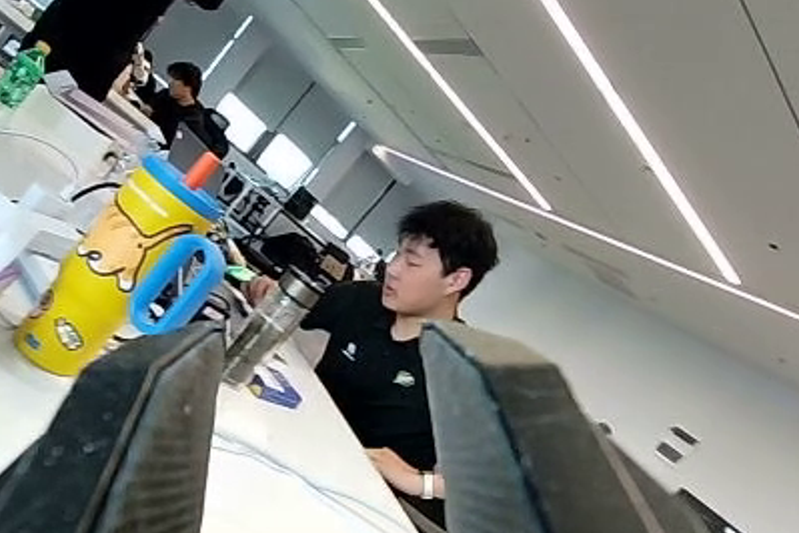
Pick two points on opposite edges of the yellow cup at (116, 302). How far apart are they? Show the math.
Real size ≈ 18.2 cm
Edges: (62, 373), (203, 191)
Size in pixels = √((203 - 62)² + (373 - 191)²) = 230 px
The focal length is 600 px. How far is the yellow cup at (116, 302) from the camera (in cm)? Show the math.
Depth = focal length × real size / size in pixels = 600 × 18.2 / 230 = 47.5 cm
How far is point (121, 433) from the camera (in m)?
0.065
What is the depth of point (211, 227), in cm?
47.7
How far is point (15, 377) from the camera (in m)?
0.443
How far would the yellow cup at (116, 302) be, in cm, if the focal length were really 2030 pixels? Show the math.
Depth = focal length × real size / size in pixels = 2030 × 18.2 / 230 = 160.6 cm
